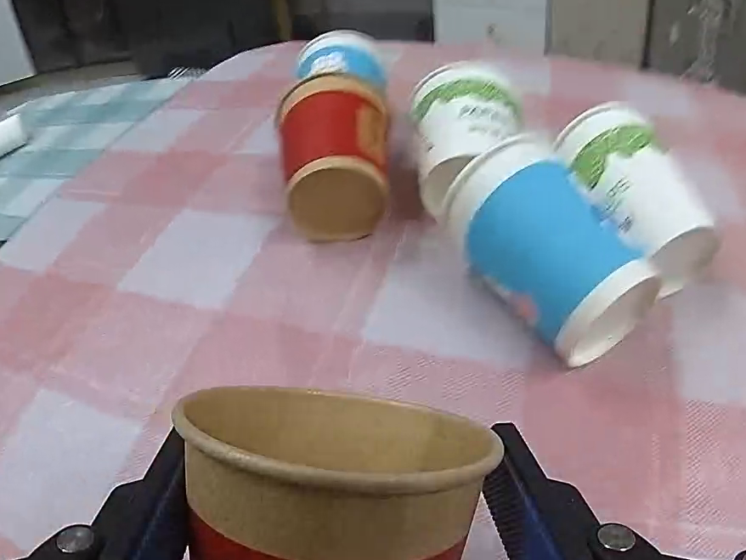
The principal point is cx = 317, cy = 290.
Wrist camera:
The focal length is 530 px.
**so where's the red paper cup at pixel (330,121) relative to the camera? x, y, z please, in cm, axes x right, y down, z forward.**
(-0.5, -9.9, 26.7)

